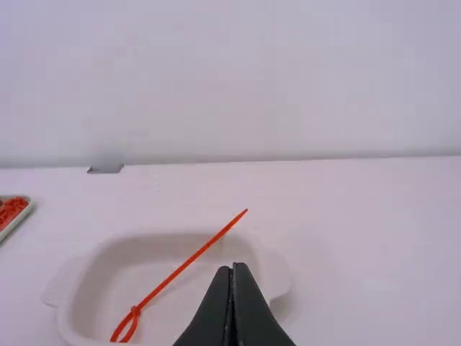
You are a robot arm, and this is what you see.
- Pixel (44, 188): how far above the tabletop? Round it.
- 0 cm
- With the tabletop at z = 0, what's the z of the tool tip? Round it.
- 19 cm
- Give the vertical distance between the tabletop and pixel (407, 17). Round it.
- 26 cm
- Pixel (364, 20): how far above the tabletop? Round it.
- 25 cm
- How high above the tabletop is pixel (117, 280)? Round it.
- 0 cm
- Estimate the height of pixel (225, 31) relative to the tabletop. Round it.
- 24 cm
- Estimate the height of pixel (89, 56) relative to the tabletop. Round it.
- 21 cm
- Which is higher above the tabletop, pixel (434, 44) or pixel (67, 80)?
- pixel (434, 44)
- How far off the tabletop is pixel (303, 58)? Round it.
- 19 cm
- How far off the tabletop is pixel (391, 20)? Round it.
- 25 cm
